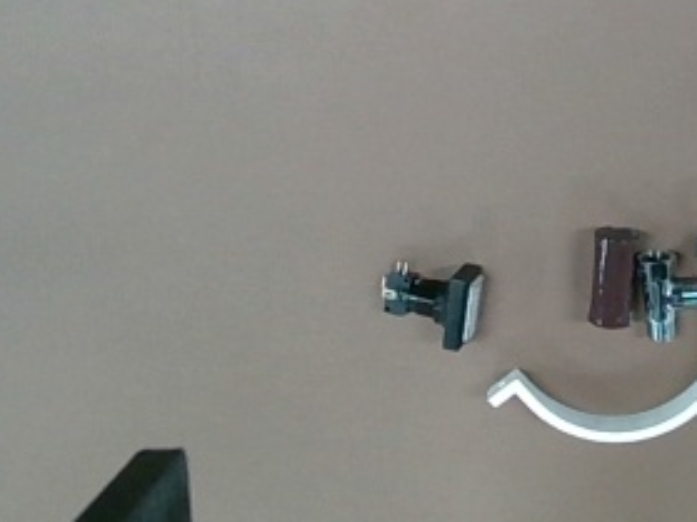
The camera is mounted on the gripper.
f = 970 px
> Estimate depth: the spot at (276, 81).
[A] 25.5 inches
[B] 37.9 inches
[A]
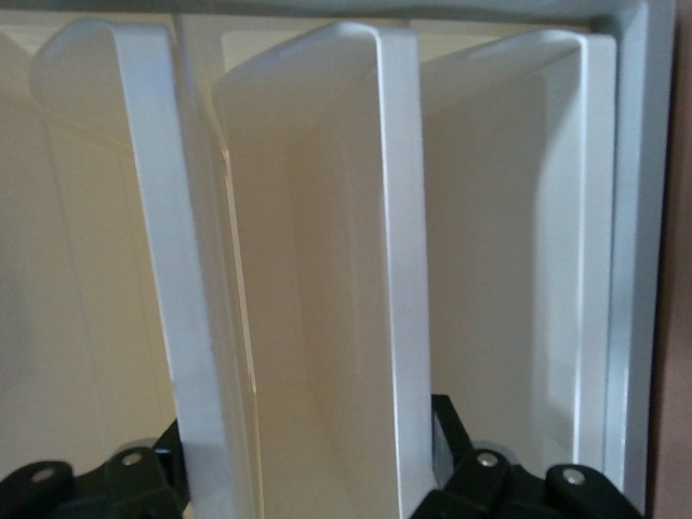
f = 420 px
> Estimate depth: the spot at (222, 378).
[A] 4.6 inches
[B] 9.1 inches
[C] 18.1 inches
[A]
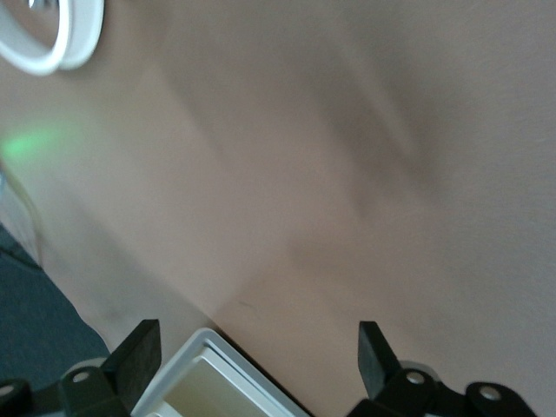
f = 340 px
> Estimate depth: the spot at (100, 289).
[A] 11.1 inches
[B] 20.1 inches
[B]
